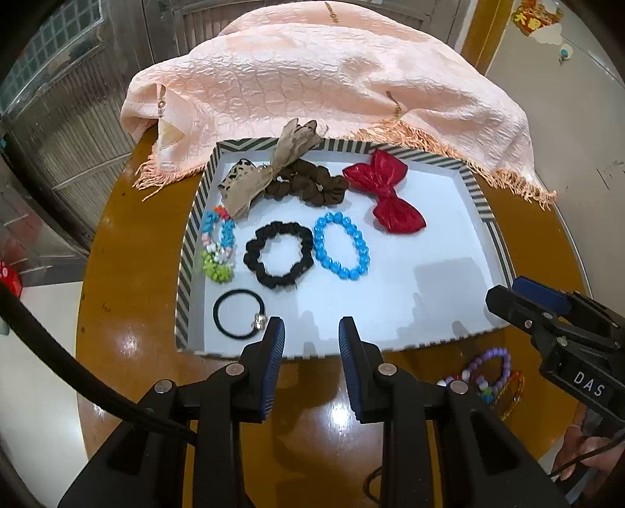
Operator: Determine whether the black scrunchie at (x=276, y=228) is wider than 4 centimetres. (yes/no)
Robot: yes
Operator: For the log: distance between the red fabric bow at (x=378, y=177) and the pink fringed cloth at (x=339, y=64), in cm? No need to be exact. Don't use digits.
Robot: eighteen centimetres
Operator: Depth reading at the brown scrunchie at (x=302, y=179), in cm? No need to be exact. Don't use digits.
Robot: twenty-three centimetres
